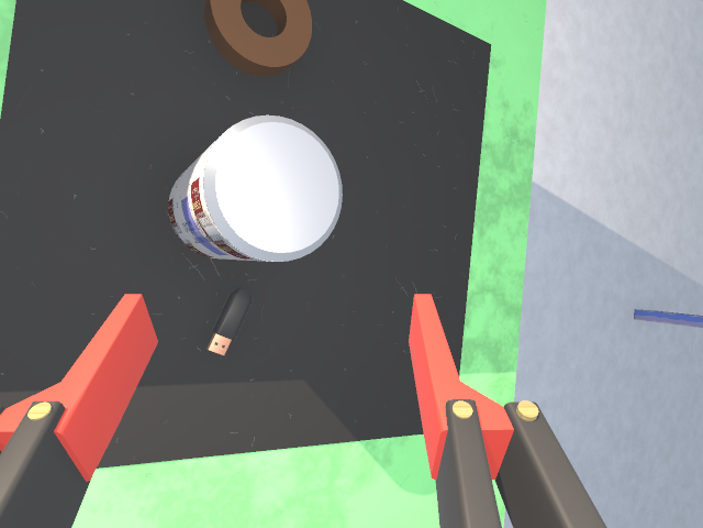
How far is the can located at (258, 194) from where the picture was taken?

Looks like 19.1 centimetres.

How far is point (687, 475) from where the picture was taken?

Looks like 210.6 centimetres.

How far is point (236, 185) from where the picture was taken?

Looks like 18.6 centimetres.

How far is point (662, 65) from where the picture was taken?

Looks like 191.5 centimetres.

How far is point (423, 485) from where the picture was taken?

Looks like 39.8 centimetres.

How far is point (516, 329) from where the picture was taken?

Looks like 45.5 centimetres.

